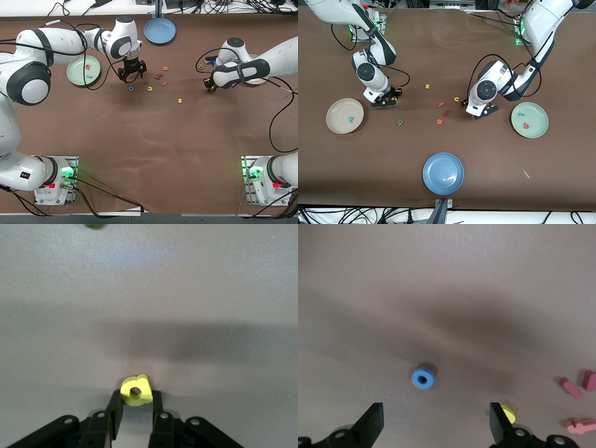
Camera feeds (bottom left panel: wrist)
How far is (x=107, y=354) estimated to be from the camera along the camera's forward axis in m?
0.15

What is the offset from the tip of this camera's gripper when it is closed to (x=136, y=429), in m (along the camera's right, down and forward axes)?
(-0.002, 0.026, 0.003)

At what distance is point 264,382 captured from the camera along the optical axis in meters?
0.15

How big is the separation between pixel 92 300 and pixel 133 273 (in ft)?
0.13

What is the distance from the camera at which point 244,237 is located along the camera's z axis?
0.411 feet

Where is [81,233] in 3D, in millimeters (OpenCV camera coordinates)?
(-49, -74, 129)

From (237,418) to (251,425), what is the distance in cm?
1.5

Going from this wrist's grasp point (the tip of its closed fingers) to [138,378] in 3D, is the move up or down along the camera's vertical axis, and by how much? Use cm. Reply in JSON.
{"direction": "up", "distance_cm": 2.5}

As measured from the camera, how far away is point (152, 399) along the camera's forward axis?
0.496 ft

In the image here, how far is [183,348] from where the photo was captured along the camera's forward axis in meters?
0.15

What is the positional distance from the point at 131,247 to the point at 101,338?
2.88 inches

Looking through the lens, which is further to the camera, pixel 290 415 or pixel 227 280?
pixel 290 415

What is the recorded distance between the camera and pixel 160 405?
0.438 feet

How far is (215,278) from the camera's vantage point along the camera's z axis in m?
0.13

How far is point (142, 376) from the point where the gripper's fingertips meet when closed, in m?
0.03

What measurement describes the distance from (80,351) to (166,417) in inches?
3.42

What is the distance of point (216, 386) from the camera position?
15.3 centimetres

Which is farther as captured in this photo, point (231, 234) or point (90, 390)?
point (90, 390)

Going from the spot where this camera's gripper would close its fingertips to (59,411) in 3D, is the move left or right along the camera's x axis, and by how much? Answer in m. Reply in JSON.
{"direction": "left", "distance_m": 0.073}

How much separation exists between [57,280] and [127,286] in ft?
0.18

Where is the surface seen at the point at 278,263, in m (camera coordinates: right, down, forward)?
(0.093, -0.052, 0.128)

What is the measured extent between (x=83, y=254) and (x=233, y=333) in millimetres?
129

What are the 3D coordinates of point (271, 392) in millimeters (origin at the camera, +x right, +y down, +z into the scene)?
(103, 48, 152)

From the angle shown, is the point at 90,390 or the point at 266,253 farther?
the point at 90,390

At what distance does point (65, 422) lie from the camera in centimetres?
10.8
